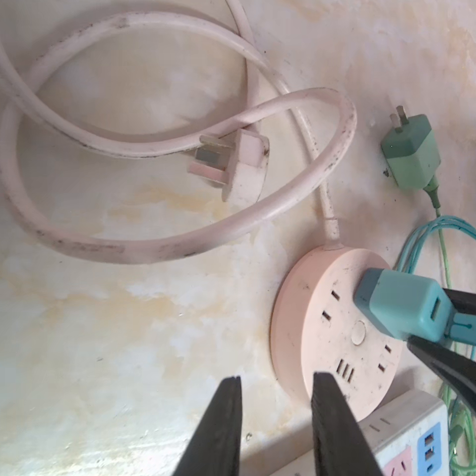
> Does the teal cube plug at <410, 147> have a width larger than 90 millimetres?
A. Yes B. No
B
